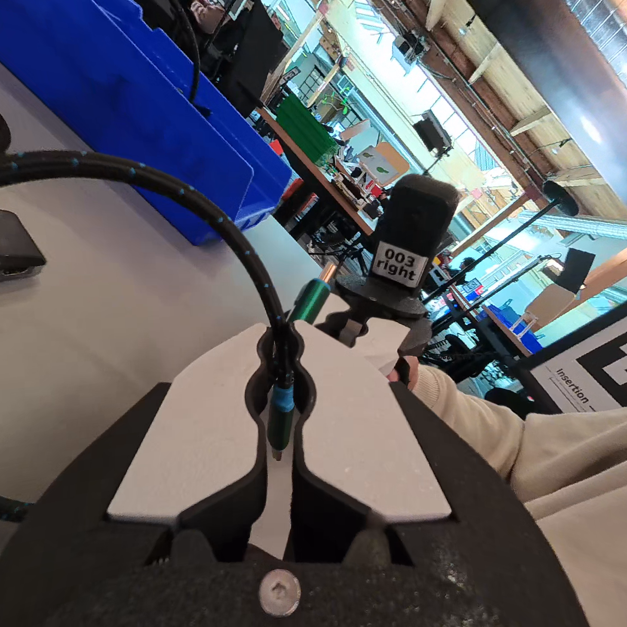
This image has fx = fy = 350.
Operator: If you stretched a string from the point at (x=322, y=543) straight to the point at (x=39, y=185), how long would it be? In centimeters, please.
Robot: Around 32.4 cm.
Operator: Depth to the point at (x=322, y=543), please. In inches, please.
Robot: Estimated at 8.3 in.
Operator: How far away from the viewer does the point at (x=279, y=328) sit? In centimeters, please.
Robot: 13.0 cm or so.
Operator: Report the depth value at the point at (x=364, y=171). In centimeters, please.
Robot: Roughly 267.4 cm from the viewpoint.
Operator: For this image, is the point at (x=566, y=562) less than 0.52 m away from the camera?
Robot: yes
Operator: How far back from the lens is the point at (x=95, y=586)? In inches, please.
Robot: Roughly 1.8 in from the viewpoint.
